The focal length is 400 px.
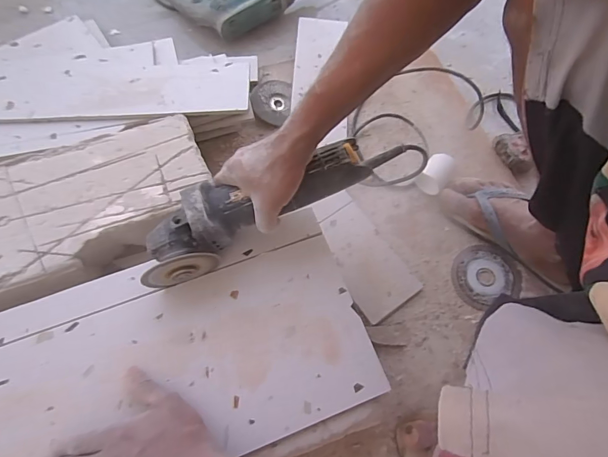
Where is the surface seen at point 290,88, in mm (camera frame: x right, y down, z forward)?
(-24, -257, 740)

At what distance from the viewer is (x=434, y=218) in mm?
650

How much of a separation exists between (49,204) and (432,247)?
55.3 cm

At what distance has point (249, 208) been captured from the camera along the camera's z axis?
0.450 metres

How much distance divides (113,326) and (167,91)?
37.0 centimetres

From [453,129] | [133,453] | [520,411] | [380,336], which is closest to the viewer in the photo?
[520,411]

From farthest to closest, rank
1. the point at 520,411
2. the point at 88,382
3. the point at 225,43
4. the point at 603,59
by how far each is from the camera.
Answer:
the point at 225,43
the point at 88,382
the point at 603,59
the point at 520,411

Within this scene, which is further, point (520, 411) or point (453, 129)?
point (453, 129)

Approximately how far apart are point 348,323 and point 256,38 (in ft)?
2.058

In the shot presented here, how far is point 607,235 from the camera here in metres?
0.277

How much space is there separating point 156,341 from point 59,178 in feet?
0.905

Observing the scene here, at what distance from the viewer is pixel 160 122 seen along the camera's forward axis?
1.966ft

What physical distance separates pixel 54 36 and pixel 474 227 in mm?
835

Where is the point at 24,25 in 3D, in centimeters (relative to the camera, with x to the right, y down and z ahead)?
(-56.0, -40.6, 81.2)

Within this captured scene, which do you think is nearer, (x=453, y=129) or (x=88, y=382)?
(x=88, y=382)

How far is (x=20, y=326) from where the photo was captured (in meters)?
0.463

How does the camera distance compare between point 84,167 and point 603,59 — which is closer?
point 603,59

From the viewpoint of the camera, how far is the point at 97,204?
540mm

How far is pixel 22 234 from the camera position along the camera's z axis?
52.0 centimetres

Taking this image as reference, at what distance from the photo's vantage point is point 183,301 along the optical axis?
478 mm

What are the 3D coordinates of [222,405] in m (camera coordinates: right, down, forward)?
(-0.087, 0.190, 0.433)

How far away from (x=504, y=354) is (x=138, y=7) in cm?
95.3

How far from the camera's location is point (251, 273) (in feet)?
1.616
